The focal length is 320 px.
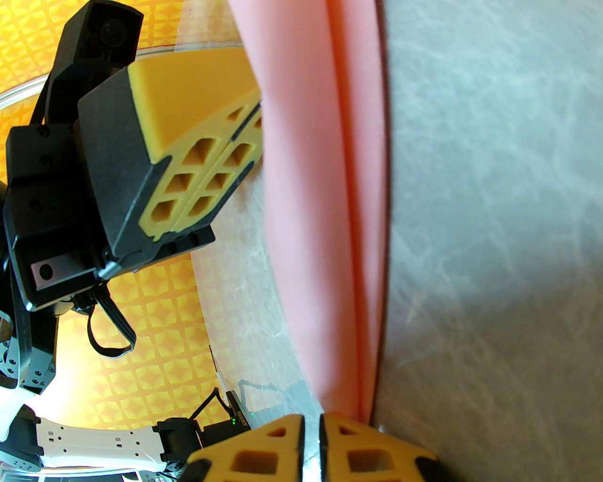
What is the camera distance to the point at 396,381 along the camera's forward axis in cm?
7.0

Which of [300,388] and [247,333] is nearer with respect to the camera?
[300,388]

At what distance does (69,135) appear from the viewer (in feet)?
0.290

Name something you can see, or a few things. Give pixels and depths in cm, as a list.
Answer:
- sheet (320, 188): 6.6 cm

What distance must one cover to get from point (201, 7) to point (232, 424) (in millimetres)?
541

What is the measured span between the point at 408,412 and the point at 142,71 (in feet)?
0.367

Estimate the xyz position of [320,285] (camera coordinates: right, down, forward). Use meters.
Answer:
(0.003, 0.006, 0.073)

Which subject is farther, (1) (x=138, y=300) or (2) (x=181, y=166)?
(1) (x=138, y=300)

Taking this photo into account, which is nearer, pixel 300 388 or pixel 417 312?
pixel 417 312

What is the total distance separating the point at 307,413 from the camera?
0.138 metres

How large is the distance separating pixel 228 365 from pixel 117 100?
14.87 inches

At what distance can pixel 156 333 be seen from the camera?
65.5 cm

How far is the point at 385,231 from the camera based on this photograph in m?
0.065

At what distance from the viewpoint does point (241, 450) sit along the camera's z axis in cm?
6.6

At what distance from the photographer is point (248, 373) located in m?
0.261

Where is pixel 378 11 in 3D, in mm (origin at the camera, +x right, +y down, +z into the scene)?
(14, -51, 47)

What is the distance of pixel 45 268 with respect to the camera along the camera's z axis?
0.080 metres

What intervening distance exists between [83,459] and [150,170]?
1.423 ft
